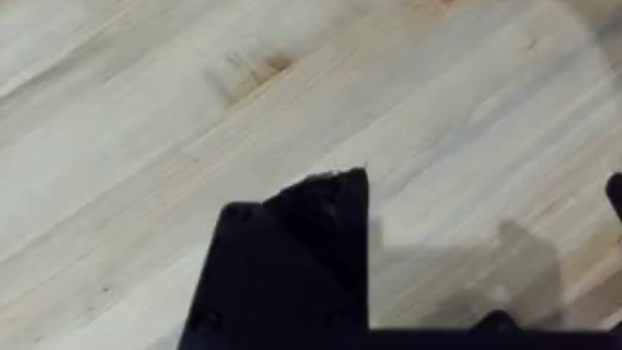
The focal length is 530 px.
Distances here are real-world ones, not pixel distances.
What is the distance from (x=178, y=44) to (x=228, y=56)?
0.050 meters

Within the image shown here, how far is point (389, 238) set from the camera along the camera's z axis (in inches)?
18.44

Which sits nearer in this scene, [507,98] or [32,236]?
[507,98]

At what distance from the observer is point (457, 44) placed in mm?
490

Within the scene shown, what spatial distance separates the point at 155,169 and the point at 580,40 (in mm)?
416

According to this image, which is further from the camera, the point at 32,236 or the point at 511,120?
the point at 32,236

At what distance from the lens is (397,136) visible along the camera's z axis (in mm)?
483

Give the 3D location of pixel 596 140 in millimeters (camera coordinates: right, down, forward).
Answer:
(260, -31, 460)

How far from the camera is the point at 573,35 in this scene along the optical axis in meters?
0.478

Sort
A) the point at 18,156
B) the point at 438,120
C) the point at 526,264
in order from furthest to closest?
the point at 18,156 > the point at 438,120 > the point at 526,264

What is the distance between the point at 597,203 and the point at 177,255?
0.376 meters

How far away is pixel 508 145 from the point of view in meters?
0.469

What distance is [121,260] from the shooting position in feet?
1.620

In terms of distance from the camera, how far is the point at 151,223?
49.6cm

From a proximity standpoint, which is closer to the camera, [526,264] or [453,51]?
[526,264]

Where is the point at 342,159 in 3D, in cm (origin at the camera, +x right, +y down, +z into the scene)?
(2.9, -1.4, 48.5)

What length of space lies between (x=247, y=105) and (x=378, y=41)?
139 mm

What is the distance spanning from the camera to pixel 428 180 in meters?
0.472

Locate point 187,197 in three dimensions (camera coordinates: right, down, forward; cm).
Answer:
(-11.0, 2.0, 49.6)

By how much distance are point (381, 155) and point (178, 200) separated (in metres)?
0.187

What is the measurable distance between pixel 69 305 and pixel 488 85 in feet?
1.383

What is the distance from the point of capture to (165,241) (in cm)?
49.2

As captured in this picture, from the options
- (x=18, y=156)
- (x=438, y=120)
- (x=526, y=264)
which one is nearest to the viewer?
(x=526, y=264)
